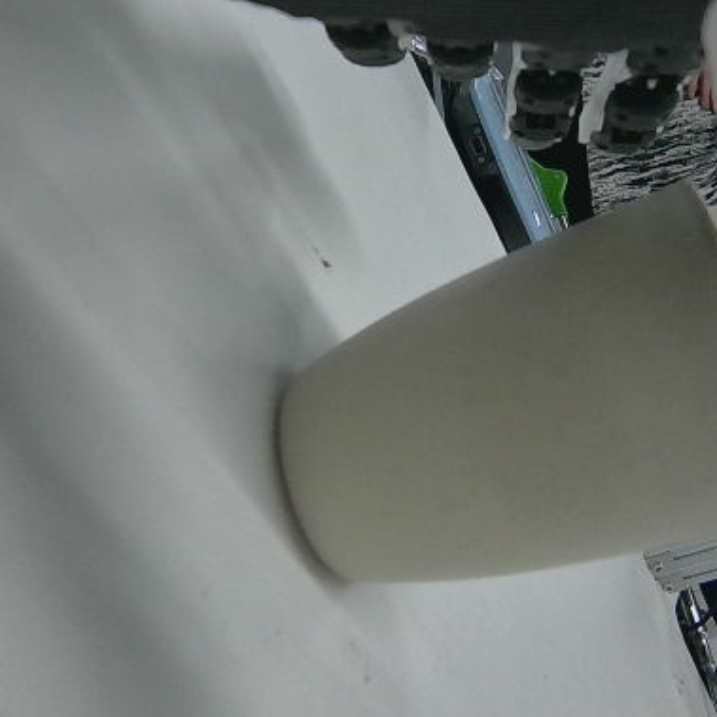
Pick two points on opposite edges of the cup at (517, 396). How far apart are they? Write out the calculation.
True span ≈ 6.3 cm
Edge pixels: (473, 274), (578, 561)
Span in the image = √((578 - 473)² + (561 - 274)²) = 306 px
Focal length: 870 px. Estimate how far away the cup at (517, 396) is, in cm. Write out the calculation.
Depth = focal length × true span / span in the image = 870 × 6.3 / 306 = 17.9 cm
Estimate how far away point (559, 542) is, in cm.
17.4
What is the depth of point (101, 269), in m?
0.159
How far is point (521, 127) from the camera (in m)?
0.155
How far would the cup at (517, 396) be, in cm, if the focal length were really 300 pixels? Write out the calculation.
Depth = focal length × true span / span in the image = 300 × 6.3 / 306 = 6.2 cm
